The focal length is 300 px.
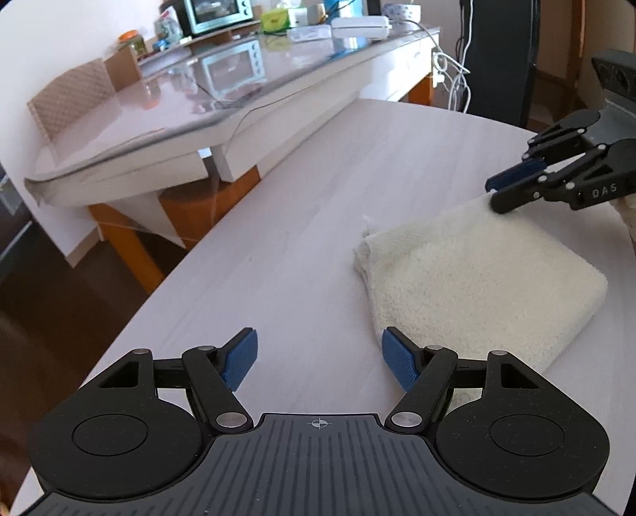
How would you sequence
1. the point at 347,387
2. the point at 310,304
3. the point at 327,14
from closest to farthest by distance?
the point at 347,387, the point at 310,304, the point at 327,14

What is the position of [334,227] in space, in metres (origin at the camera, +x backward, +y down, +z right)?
(-0.241, -0.028, 0.013)

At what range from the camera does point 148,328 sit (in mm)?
201

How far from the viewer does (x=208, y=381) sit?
78 mm

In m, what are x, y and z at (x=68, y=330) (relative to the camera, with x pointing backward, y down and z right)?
(-1.024, 0.331, -1.209)

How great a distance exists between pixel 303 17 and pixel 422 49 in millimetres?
421

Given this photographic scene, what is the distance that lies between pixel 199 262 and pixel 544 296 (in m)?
0.27

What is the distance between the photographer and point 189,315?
0.20m

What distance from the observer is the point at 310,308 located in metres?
0.19

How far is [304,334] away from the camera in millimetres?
182

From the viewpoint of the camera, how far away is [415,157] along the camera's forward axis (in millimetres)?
293

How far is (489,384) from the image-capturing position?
7.0 centimetres

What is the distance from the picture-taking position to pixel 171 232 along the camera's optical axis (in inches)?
12.97

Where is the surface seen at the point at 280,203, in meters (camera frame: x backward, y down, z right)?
(-0.273, -0.054, -0.036)

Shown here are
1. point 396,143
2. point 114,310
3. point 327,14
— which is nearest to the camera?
point 396,143

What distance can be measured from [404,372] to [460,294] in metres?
0.08

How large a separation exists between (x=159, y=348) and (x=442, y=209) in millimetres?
251

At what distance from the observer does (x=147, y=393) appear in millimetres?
63

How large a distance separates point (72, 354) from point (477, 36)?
206.4cm

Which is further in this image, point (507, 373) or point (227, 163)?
point (227, 163)

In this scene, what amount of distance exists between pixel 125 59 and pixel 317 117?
128.4 cm

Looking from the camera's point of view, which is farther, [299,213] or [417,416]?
[299,213]

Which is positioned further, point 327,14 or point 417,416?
point 327,14
